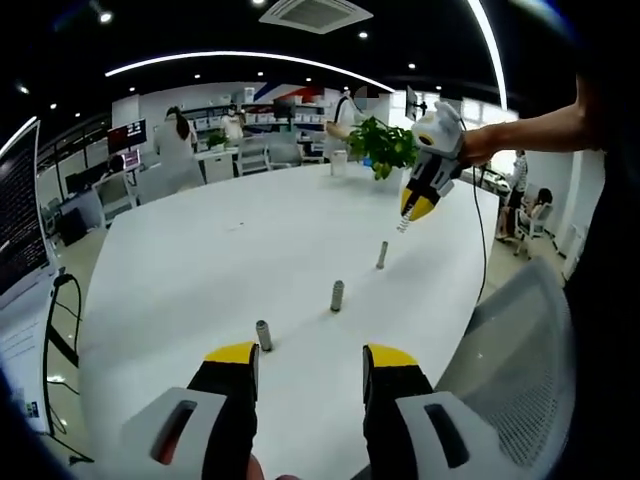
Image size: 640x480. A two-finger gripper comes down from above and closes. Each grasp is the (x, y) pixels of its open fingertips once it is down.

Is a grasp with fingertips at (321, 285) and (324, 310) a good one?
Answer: No

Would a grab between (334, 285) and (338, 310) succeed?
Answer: Yes

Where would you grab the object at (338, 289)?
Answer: [[325, 297], [348, 296]]

